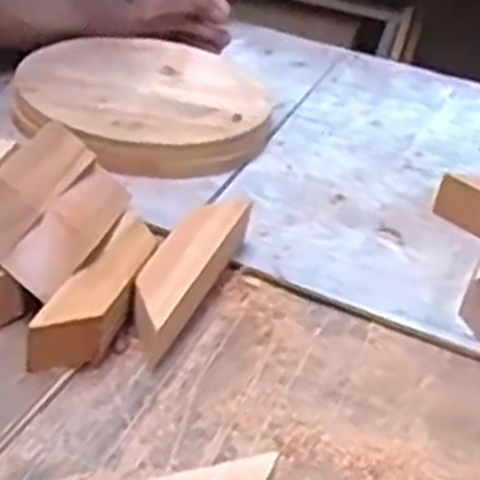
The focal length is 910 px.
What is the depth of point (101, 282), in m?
0.603
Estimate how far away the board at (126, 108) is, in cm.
84.4
